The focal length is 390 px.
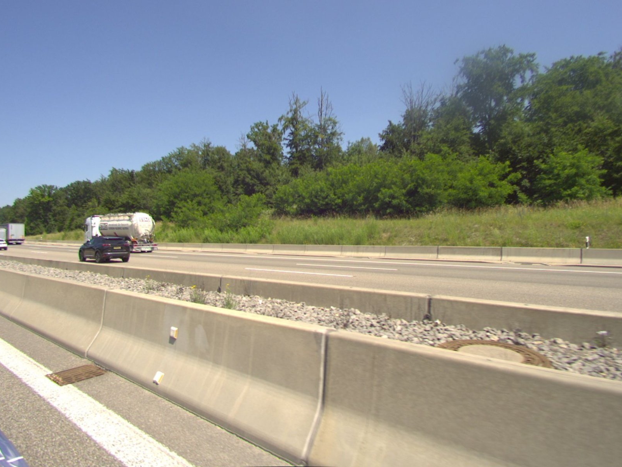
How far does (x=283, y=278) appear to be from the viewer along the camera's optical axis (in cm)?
1387

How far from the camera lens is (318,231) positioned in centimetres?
3446

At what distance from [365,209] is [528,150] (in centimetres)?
1622

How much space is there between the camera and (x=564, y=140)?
3762 cm

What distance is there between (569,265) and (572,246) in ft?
15.6

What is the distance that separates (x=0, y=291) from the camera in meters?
7.85

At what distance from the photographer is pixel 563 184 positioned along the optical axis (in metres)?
33.5

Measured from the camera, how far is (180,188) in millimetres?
69835

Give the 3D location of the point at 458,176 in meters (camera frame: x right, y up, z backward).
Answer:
(14.71, 5.53, -39.68)

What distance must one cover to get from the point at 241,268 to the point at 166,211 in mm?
57273

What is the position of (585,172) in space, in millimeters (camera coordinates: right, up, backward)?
(22359, 4834, -32847)

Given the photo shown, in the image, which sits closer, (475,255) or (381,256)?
(475,255)

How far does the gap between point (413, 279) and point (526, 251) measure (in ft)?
35.8

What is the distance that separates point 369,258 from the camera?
26.2m

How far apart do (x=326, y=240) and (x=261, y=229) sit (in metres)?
9.23

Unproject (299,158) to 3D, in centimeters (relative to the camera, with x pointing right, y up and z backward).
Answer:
(-232, 1472, -7818)

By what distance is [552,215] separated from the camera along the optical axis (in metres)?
27.5

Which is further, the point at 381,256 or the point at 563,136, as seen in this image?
the point at 563,136

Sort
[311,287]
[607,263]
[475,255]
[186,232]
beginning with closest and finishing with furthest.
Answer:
[311,287] → [607,263] → [475,255] → [186,232]

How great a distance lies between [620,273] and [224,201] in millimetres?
63546

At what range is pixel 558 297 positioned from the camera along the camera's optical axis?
9.43 meters

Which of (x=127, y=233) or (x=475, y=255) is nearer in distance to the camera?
(x=475, y=255)

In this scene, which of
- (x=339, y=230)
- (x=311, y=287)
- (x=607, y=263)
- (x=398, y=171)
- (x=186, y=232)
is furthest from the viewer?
(x=186, y=232)
